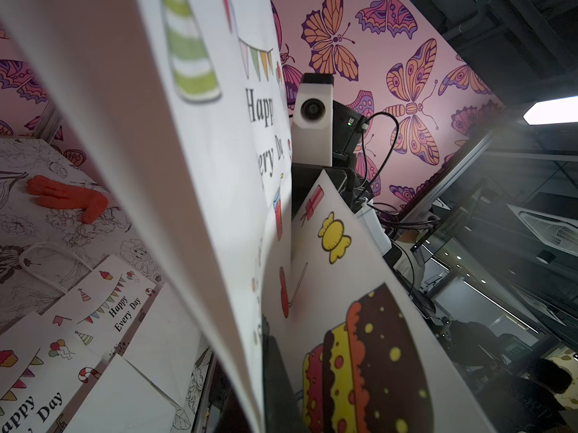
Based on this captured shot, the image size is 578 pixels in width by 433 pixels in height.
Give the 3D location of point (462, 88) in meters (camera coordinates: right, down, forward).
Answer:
(0.484, -0.339, 0.743)

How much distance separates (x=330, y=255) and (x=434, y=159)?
2.613 ft

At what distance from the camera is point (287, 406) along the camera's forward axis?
0.063 metres

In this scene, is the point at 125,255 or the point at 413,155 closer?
the point at 125,255

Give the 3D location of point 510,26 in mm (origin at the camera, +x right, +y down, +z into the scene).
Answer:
(1484, -1207, 1811)

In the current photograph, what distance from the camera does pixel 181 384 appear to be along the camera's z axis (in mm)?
438

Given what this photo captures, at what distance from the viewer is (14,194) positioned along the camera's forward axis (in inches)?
17.47

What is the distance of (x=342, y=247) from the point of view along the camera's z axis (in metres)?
0.122

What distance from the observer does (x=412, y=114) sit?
0.748m

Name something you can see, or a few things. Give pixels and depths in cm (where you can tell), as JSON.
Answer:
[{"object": "red glove", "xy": [69, 197], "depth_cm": 53.6}, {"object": "paper bag", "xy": [212, 188]}]

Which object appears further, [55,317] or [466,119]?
[466,119]

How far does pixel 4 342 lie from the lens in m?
0.286

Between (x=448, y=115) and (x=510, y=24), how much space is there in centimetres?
173.6

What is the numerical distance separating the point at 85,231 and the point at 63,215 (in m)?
0.057

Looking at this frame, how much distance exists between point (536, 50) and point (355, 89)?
2.026 meters

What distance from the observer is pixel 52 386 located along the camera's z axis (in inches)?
11.66

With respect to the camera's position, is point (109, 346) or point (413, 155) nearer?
point (109, 346)

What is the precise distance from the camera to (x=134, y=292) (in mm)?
497
